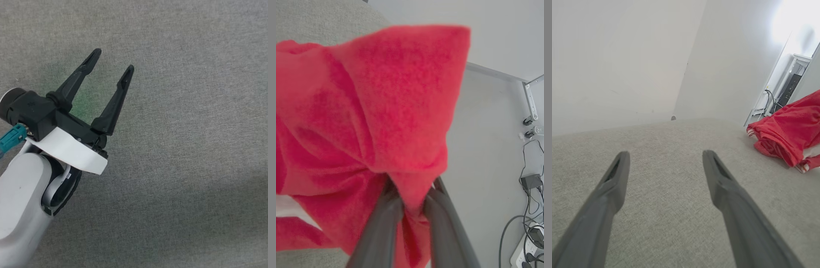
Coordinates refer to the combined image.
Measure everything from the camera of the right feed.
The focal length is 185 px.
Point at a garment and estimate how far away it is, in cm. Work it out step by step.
Pixel: (796, 128)
Endpoints: (785, 105), (816, 167)
Size in the image = sqrt((816 - 785)^2 + (167 - 105)^2) = 69 px
Actual size ≈ 13.9 cm
Depth = focal length * actual size / size in the image = 185 * 13.9 / 69 = 37.3 cm
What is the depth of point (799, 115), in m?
0.372
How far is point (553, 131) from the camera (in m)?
0.412
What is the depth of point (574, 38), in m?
0.358
